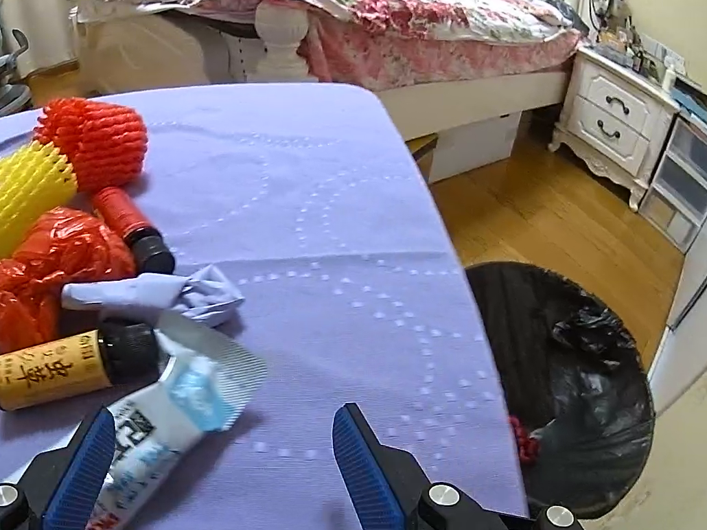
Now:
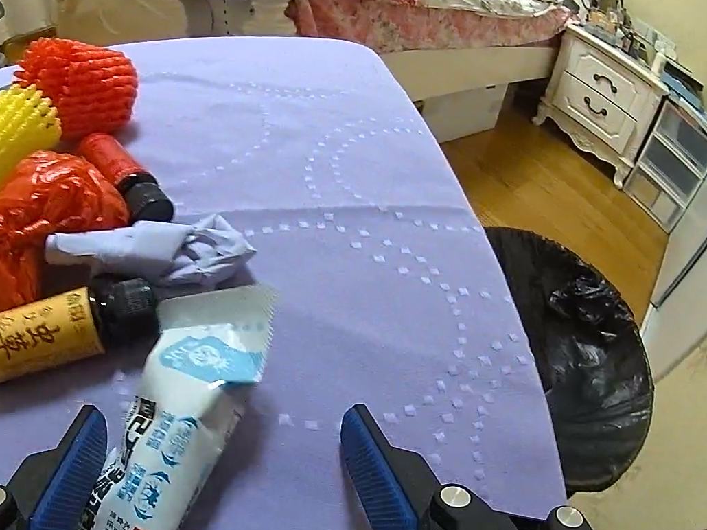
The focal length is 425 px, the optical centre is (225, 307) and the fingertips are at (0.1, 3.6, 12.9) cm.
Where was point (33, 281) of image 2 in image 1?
[51, 323]
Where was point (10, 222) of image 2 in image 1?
[31, 272]
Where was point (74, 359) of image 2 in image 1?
[85, 391]
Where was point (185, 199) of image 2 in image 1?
[187, 249]
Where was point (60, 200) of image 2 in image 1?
[74, 254]
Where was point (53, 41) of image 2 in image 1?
[69, 100]
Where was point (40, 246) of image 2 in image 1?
[57, 293]
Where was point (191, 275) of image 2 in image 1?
[186, 321]
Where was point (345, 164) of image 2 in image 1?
[334, 213]
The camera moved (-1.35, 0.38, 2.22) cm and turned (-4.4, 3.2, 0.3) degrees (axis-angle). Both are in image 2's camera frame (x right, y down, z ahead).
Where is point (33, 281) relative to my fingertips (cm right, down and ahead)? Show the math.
In image 1: (51, 323)
Lens distortion: too large to triangulate
Estimated depth ≈ 14.2 cm
Right of the camera ≈ -6.9 cm
Down from the camera ≈ -0.9 cm
Offset = (right, down, depth) - fingertips = (-6.9, -0.9, 14.2) - (0.1, 3.6, 12.9) = (-7.0, -4.5, 1.3) cm
Is that point where the fingertips would close? no
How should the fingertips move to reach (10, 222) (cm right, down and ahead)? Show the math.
In image 1: (31, 272)
Lens distortion: too large to triangulate
Estimated depth ≈ 14.0 cm
Right of the camera ≈ -7.9 cm
Down from the camera ≈ -3.1 cm
Offset = (right, down, depth) - fingertips = (-7.9, -3.1, 14.0) - (0.1, 3.6, 12.9) = (-8.0, -6.7, 1.1) cm
Is that point where the fingertips would close? no
